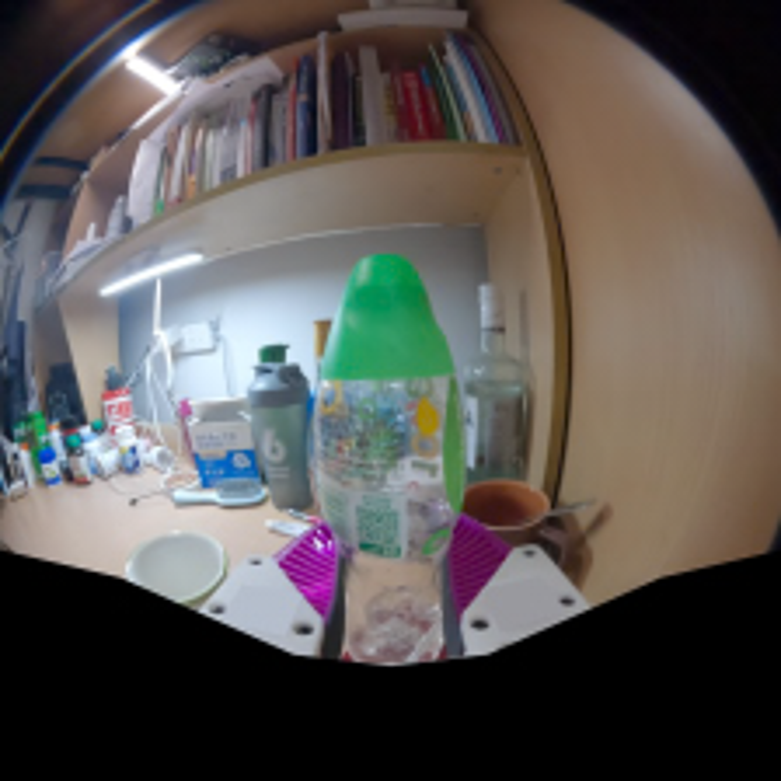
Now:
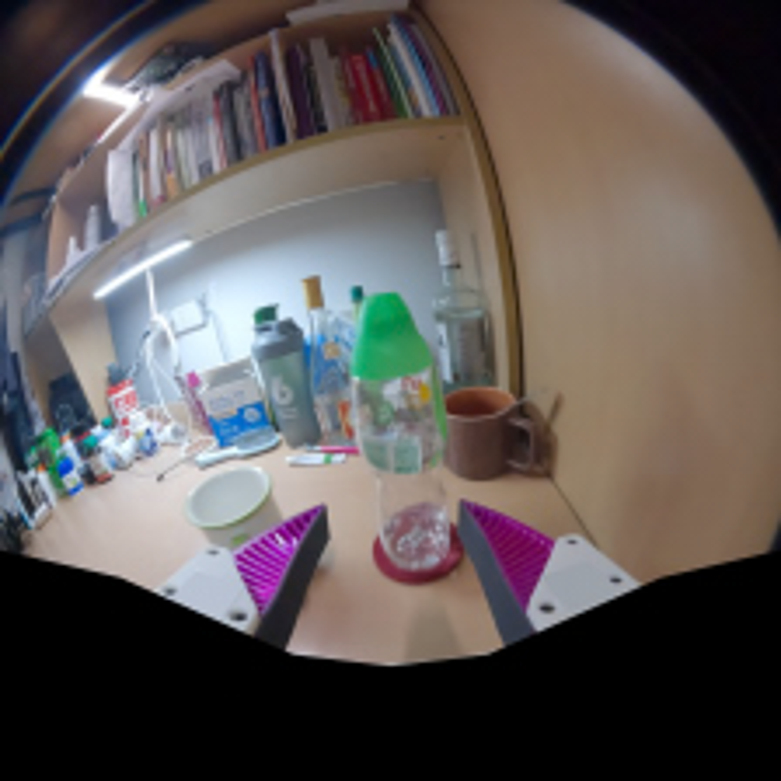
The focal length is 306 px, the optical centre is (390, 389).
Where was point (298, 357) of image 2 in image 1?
[298, 411]
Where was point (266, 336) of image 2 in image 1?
[266, 380]
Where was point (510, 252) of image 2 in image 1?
[568, 318]
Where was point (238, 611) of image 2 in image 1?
on the gripper
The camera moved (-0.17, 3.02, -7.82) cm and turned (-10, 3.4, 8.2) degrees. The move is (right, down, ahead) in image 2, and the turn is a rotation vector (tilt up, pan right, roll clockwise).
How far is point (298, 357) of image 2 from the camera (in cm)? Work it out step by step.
Same point in image 1: (298, 411)
Lens distortion: small
Without the rotation = (298, 411) rotated by (10, -3.4, -8.2) degrees = (278, 372)
Parallax in x = 278 - 298 = -20 px
Pixels from centre = 278 - 390 = -112 px
Depth = (focal length * move right - pixels from centre * move ahead) / parallax = (306 * (-0.17) - (-112) * (-7.82)) / (-20) = (-52.02 - 875.84) / (-20) = -927.86 / (-20) = 46.4 cm
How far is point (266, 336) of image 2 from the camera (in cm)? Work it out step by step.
Same point in image 1: (266, 380)
Lens distortion: too large to triangulate
Estimated depth ~ 45.3 cm
